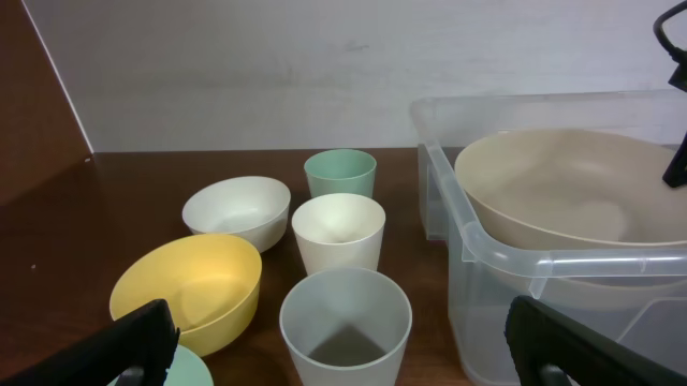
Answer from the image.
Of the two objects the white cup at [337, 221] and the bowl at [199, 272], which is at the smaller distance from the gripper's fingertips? The white cup.
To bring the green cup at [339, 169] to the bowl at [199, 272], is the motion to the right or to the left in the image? Left.
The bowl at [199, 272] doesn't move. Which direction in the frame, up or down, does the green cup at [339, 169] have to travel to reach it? Down.
